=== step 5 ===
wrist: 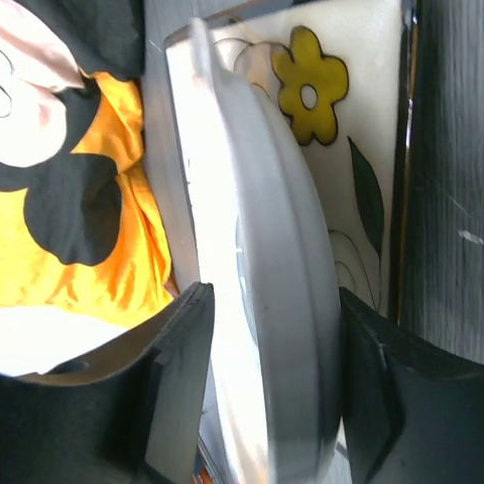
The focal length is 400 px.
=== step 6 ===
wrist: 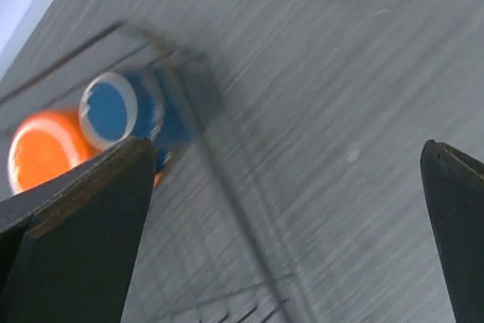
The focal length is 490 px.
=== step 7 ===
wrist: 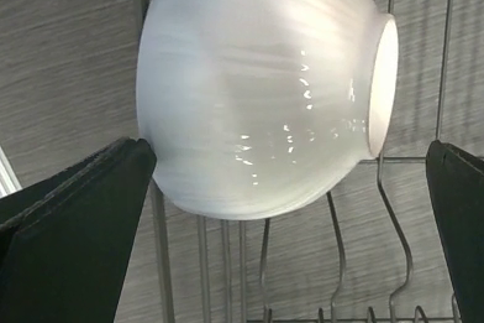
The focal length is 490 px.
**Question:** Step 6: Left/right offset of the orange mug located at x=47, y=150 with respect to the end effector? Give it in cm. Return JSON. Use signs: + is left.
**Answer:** {"left_cm": 17.9}

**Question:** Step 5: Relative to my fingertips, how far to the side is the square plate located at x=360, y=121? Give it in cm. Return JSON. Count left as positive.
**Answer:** {"left_cm": -3.2}

